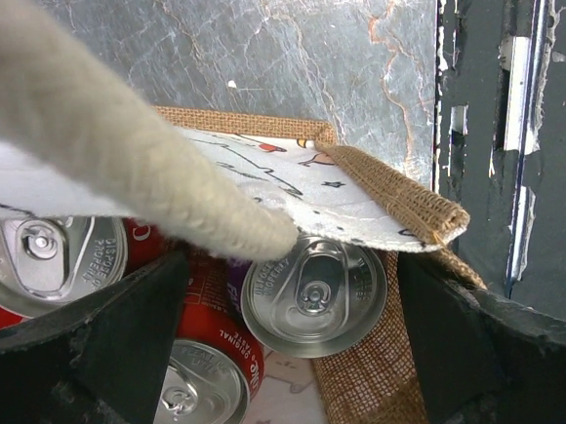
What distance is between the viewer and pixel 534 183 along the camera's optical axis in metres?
0.254

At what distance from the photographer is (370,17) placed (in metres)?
0.215

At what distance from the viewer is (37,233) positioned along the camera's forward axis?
0.383 ft

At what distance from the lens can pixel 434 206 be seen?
0.281ft

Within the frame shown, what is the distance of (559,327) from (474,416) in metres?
0.028

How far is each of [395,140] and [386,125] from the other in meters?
0.012

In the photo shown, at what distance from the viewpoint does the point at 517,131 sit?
24.2cm

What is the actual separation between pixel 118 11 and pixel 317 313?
7.36 inches

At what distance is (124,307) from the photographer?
3.81 inches

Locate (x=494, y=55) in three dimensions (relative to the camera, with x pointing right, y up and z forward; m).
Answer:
(0.130, 0.097, 0.227)

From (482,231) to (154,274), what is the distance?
0.231 metres

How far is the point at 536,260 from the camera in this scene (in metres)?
0.273

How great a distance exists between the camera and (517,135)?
243 mm

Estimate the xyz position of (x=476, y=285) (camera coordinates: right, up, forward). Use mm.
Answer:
(54, -20, 104)

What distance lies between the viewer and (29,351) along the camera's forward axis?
6.3 cm

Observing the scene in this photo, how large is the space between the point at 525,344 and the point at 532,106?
0.228 m

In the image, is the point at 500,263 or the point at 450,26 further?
the point at 500,263

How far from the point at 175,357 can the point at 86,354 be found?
6.2cm

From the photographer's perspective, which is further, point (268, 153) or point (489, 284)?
point (489, 284)

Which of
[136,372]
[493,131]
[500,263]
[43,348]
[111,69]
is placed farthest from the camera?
[500,263]

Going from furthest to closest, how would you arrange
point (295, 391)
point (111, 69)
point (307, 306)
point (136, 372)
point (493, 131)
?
point (493, 131) > point (111, 69) > point (295, 391) > point (307, 306) > point (136, 372)

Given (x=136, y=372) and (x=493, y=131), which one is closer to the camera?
(x=136, y=372)

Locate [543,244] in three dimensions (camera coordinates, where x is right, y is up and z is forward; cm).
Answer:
(19.0, -2.4, 26.9)
